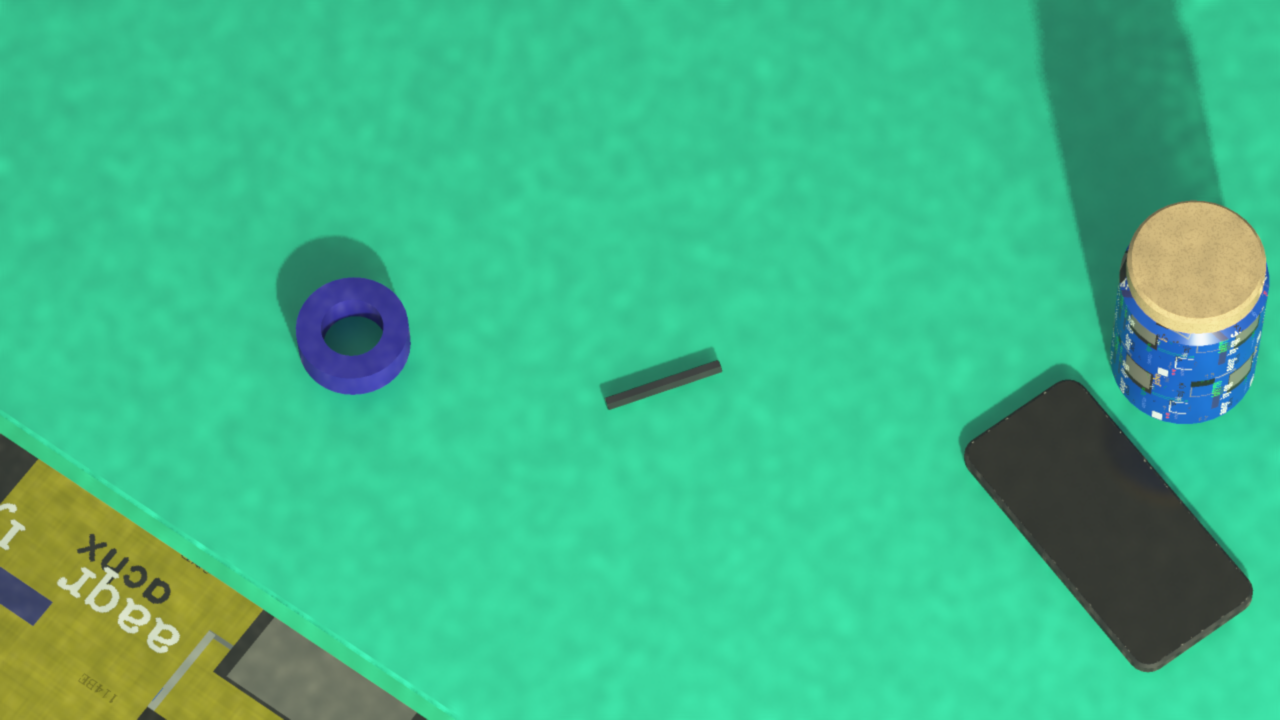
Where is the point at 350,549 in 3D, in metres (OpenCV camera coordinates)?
(-0.146, 0.095, 2.959)

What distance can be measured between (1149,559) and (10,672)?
1.118 metres

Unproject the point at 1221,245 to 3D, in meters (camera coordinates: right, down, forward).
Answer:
(0.286, -0.056, 2.894)

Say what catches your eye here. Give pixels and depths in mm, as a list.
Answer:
- phone (1108, 525): 2947 mm
- jar (1189, 312): 2878 mm

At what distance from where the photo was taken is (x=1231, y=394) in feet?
9.707

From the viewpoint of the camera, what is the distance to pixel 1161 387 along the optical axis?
9.652ft

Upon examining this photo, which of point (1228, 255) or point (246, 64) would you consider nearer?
point (1228, 255)

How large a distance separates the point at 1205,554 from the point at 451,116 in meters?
0.460

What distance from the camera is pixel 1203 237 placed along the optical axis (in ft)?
9.502

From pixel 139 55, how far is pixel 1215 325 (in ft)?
1.967

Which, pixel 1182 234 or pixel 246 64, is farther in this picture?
pixel 246 64

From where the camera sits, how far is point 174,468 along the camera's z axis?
298.1 centimetres

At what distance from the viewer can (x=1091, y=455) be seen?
2964 millimetres

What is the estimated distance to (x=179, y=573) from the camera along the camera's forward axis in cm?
386.0

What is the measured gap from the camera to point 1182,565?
9.634 feet

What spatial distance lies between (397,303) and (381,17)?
7.07 inches

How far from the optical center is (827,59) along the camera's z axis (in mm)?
3077
